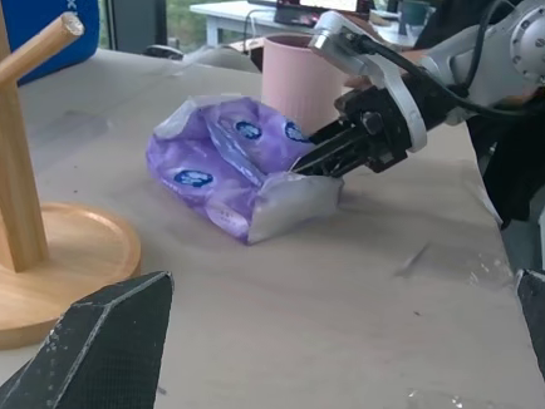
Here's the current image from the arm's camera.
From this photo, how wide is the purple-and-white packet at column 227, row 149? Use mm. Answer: The breadth of the purple-and-white packet at column 227, row 149 is about 120 mm.
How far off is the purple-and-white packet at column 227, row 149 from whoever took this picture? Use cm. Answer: Measured from the camera, the purple-and-white packet at column 227, row 149 is 34.6 cm away.
